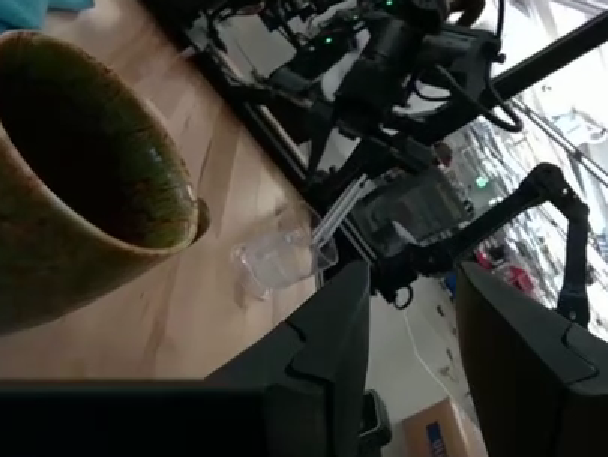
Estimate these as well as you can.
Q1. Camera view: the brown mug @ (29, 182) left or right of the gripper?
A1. left

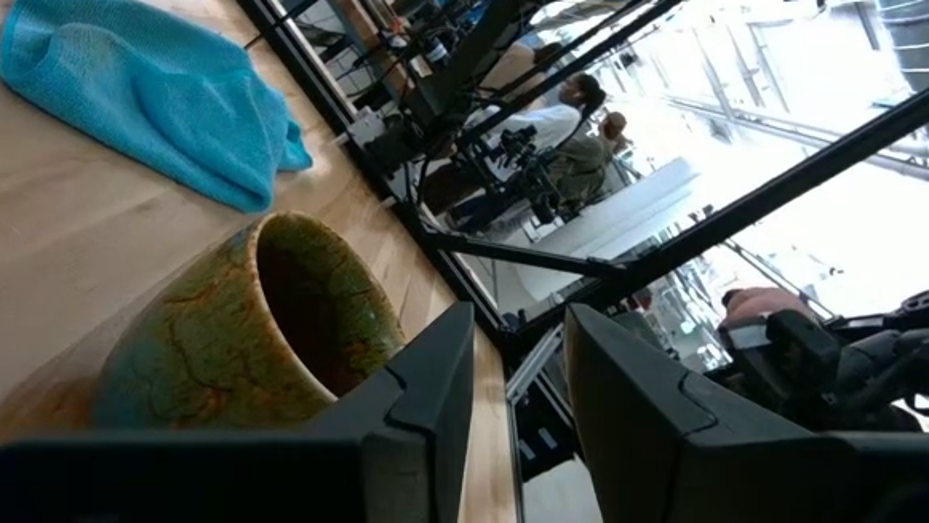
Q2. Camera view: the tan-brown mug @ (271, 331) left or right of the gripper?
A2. left

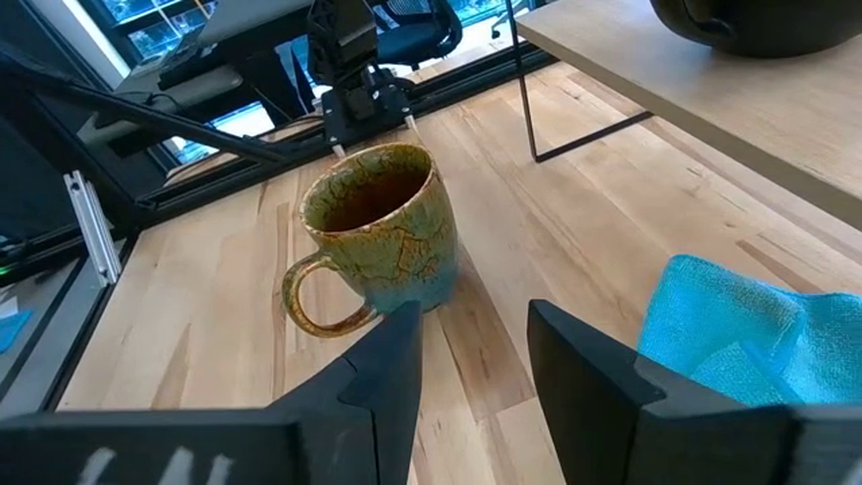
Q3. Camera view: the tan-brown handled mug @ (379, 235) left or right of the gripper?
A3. left

